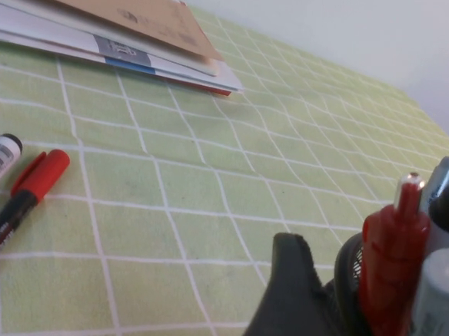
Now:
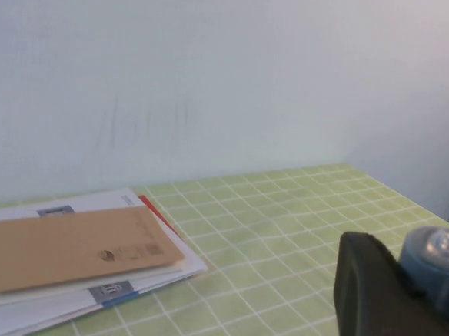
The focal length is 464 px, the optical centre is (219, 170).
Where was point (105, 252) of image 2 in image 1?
[128, 13]
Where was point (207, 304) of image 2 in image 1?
[230, 126]
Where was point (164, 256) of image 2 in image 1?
[199, 49]
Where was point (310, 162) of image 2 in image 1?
[367, 70]
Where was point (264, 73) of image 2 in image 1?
out of view
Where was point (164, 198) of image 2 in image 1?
[203, 22]
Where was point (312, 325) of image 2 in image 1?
[347, 198]
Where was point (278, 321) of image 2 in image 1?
[309, 177]
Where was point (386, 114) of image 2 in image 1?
out of view
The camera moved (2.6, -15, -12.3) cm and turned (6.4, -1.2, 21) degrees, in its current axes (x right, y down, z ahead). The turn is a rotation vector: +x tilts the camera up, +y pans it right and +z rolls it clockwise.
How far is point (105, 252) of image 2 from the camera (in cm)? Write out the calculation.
Match in image 1: (128, 13)
Lens distortion: small
Without the rotation = (128, 13) rotated by (-6.4, 1.2, -21) degrees = (101, 108)
Shift in y = 108 - 252 = -144 px
Pixels from centre = 108 - 170 = -62 px
Depth = (focal length × move down - pixels from centre × move ahead) / shift = (464 × (-15) - (-62) × (-12.3)) / (-144) = (-6960 - 762.6) / (-144) = -7722.6 / (-144) = 53.6 cm
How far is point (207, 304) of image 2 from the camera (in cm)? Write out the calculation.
Match in image 1: (230, 126)
Lens distortion: small
Without the rotation = (230, 126) rotated by (-6.4, 1.2, -21) degrees = (232, 174)
Shift in y = 174 - 304 = -130 px
Pixels from centre = 174 - 170 = 4 px
Depth = (focal length × move down - pixels from centre × move ahead) / shift = (464 × (-15) - 4 × (-12.3)) / (-130) = (-6960 - (-49.2)) / (-130) = -6910.8 / (-130) = 53.2 cm
